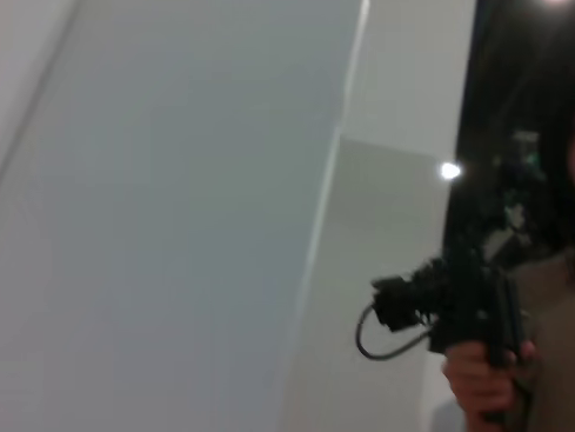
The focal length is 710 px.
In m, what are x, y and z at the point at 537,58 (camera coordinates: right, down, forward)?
(1.322, -0.837, 3.849)

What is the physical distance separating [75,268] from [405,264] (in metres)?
1.141

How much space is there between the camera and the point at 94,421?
735 mm

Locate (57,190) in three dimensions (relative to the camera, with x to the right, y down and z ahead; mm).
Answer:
(-267, -30, 823)

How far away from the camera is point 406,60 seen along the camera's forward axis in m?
2.061

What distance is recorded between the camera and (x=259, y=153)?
2.802ft

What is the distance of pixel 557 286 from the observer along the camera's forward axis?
3.412 ft

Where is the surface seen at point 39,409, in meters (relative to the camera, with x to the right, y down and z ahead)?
(-0.254, 0.198, 0.737)

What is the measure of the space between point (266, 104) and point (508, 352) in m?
0.402

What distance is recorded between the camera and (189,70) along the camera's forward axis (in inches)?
35.20

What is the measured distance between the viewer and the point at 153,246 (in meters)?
0.805

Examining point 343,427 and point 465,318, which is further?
point 343,427

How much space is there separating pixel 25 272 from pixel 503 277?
0.540 meters

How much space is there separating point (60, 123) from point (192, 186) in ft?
0.593

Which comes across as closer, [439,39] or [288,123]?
[288,123]

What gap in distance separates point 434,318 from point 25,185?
50.7 centimetres

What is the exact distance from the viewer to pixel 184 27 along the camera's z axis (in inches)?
36.15

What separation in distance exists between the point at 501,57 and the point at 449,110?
216.3cm

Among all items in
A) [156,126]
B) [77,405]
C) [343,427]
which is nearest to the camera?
[77,405]

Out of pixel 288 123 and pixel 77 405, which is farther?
pixel 288 123

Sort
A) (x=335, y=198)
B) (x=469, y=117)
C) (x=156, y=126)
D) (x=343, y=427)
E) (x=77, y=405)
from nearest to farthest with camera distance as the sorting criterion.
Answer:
(x=77, y=405), (x=156, y=126), (x=343, y=427), (x=335, y=198), (x=469, y=117)

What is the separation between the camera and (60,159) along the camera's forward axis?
837 millimetres

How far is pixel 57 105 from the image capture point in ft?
2.831
